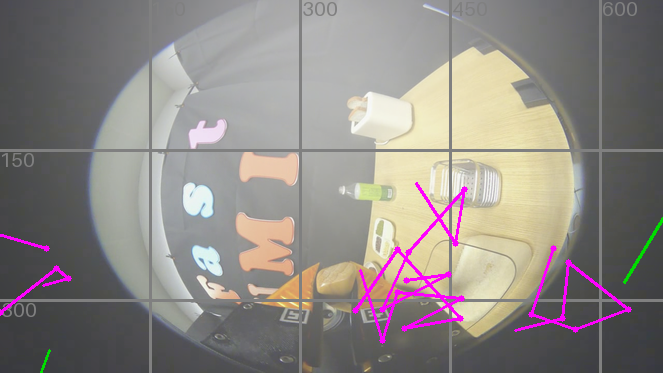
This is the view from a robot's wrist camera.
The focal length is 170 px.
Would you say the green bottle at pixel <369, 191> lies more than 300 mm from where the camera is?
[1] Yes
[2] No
[1]

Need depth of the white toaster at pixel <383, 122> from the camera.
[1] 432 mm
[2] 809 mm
[1]

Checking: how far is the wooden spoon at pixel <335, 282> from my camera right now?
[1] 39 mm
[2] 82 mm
[2]

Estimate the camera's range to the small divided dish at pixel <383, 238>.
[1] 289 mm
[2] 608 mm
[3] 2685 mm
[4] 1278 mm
[2]

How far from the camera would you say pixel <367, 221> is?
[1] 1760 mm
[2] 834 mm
[2]

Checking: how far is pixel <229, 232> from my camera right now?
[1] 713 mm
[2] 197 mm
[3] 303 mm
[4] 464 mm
[1]

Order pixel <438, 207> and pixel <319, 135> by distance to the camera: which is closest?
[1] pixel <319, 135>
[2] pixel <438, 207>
[2]

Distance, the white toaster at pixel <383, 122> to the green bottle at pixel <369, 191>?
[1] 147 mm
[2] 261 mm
[2]

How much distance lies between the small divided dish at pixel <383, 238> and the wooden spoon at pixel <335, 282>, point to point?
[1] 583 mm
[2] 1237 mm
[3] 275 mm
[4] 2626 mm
[1]

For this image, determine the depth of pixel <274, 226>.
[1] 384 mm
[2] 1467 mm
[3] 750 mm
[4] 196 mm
[3]

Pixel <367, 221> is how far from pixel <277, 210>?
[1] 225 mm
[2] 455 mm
[2]

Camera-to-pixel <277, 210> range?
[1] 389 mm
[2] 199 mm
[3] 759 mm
[3]

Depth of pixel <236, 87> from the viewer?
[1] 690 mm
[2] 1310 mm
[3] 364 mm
[1]

